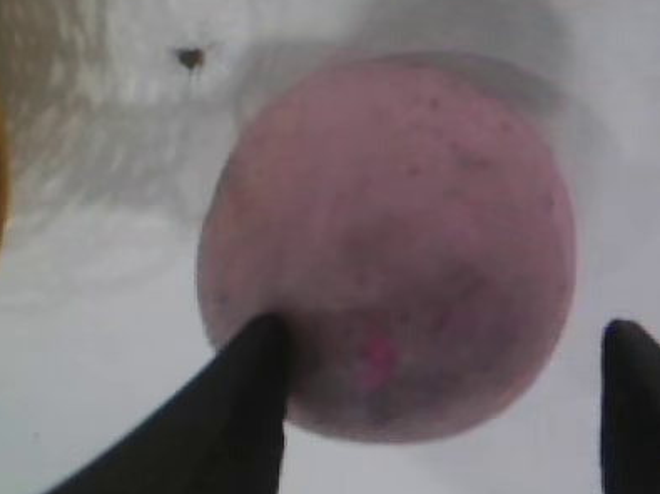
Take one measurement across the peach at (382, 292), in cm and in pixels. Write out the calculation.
True size: about 6.0 cm
Edges: (359, 441), (419, 63)
Size in pixels = sqrt((419 - 359)^2 + (441 - 63)^2) = 383 px
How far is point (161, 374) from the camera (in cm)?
18.8
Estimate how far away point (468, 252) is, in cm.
12.0
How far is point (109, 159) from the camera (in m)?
0.17
